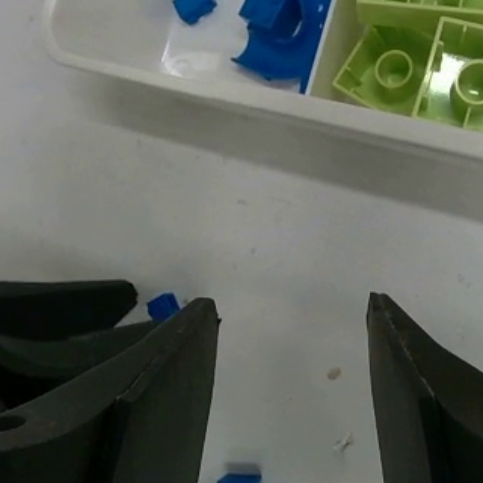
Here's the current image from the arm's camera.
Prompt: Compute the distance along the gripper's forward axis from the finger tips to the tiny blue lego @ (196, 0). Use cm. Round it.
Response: 16 centimetres

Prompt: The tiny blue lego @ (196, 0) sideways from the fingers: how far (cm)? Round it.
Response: left 4 centimetres

